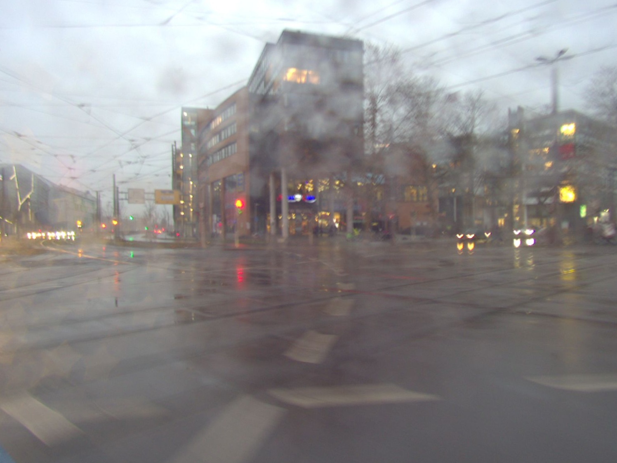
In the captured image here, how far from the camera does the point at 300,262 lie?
56.5 ft

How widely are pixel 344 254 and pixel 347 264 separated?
589cm

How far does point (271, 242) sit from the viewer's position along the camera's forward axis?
4326 cm

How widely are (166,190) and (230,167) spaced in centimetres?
1176

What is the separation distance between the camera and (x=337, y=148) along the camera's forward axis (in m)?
40.3

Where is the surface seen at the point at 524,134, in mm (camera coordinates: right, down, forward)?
(31461, -13672, 60164)

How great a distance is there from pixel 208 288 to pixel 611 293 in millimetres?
8675

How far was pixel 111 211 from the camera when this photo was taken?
2279 inches

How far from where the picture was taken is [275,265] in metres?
15.8

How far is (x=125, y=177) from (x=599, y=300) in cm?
6062

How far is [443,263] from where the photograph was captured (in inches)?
601

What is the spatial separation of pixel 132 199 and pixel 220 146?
64.7 feet

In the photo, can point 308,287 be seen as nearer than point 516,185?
Yes

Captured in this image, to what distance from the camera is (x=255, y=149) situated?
2641 inches

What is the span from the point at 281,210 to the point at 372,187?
80.8ft

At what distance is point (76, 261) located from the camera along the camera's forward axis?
19.8m

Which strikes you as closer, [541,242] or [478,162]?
[541,242]

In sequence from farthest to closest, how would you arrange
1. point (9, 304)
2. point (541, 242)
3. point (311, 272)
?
point (541, 242), point (311, 272), point (9, 304)

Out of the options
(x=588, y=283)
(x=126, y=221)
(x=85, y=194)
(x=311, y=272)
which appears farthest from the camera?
(x=126, y=221)

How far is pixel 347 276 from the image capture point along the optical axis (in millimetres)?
12107

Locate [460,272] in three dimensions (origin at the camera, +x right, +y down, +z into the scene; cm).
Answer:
(465, 120, 1264)

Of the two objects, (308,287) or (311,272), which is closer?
(308,287)

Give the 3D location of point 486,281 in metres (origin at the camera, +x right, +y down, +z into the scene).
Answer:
(4.56, 1.24, 10.60)
